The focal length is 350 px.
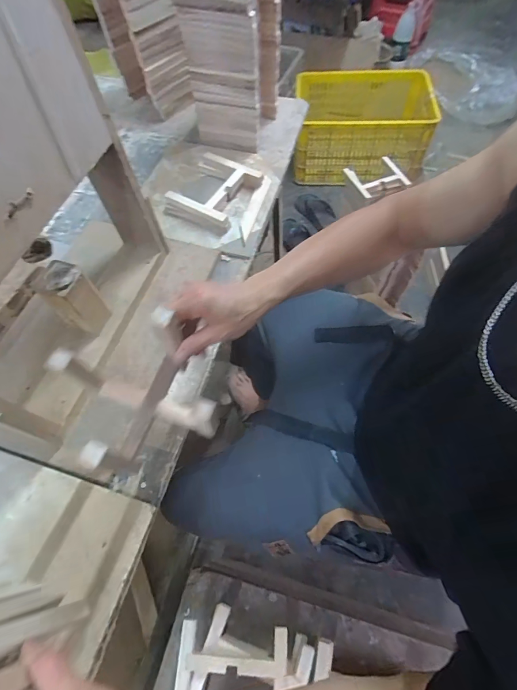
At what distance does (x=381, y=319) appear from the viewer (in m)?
0.633

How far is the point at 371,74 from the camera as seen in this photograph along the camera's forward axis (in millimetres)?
1592

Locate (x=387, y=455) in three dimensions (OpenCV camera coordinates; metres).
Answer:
(0.148, 0.128, 0.407)

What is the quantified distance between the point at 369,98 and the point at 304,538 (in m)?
1.926

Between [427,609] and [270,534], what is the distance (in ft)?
2.263

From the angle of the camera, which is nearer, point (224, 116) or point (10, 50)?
point (10, 50)

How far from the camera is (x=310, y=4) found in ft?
5.582

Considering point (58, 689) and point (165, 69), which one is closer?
point (58, 689)

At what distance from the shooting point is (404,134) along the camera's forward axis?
144.2 centimetres

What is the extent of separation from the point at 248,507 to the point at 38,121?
546 mm

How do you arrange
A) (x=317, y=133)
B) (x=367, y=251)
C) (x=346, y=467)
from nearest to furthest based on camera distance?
(x=367, y=251), (x=346, y=467), (x=317, y=133)

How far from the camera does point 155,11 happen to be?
75.6cm

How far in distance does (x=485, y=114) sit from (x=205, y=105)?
1.709 m

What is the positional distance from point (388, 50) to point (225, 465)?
2.249 metres

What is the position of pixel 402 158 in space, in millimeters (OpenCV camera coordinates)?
(622, -809, 1528)

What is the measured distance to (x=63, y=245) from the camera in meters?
0.750

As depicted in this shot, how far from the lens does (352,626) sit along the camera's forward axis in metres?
0.618

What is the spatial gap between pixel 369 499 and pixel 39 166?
594 mm

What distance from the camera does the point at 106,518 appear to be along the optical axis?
497mm

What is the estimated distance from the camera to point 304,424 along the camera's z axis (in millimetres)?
581

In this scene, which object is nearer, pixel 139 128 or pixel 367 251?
pixel 367 251

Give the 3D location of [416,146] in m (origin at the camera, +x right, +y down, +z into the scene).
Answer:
(0.668, -0.841, 1.492)

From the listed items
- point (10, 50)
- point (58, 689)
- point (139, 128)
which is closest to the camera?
point (58, 689)
